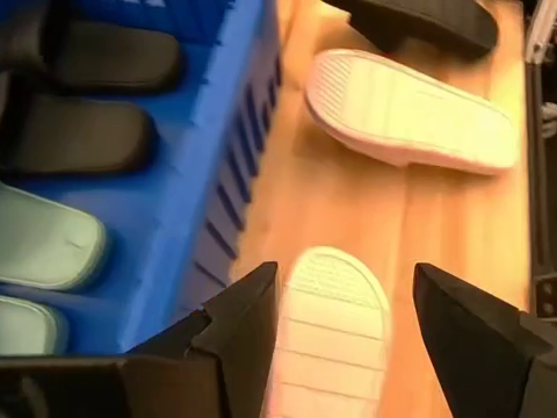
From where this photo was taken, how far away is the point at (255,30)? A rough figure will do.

roughly 10 inches

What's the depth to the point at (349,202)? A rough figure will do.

roughly 16 inches

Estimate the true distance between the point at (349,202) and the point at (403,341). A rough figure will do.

roughly 6 inches

